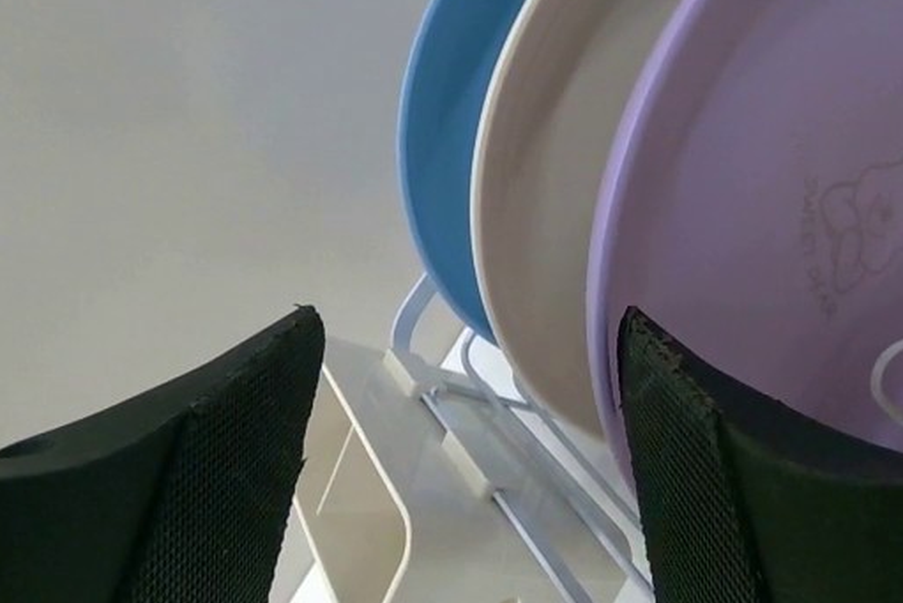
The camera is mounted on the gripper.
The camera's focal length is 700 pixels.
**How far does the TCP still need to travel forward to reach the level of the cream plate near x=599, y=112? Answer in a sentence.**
Along the tool axis, the cream plate near x=599, y=112 sits beyond the tool tip by 2.8 in.

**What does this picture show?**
A dark two-fingered gripper is reaching toward a purple plate that stands in a dish rack beside a cream one and a blue one.

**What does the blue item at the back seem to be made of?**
It seems to be made of plastic.

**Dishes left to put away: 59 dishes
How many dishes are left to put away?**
There are 59 dishes left to put away.

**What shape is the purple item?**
Round, with a raised rim

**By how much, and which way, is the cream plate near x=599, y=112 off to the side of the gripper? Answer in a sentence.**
The TCP must translate sideways to align with the cream plate near x=599, y=112, by 1.4 in to the right.

